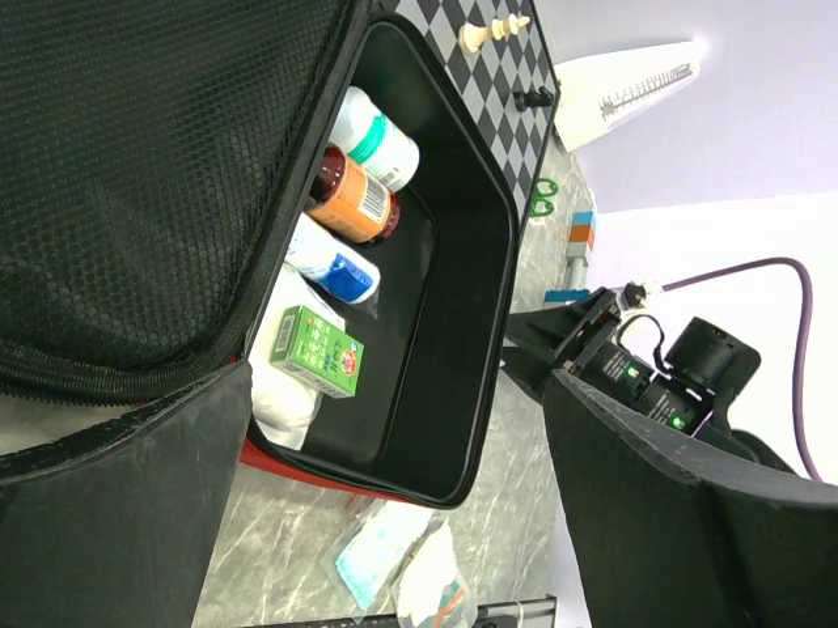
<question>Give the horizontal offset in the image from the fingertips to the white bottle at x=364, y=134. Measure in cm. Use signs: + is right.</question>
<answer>-3.0</answer>
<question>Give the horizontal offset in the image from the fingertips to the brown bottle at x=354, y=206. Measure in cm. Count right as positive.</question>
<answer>-3.5</answer>
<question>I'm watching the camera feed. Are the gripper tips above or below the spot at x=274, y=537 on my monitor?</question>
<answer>above</answer>
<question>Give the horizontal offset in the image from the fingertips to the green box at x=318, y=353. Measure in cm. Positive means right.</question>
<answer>-5.1</answer>
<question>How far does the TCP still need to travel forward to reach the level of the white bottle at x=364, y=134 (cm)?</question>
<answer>21.0</answer>
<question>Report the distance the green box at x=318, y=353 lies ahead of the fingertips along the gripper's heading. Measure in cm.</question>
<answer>8.9</answer>
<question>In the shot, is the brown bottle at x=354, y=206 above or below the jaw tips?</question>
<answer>above</answer>
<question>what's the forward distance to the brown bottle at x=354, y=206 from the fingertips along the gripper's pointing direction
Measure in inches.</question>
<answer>6.6</answer>
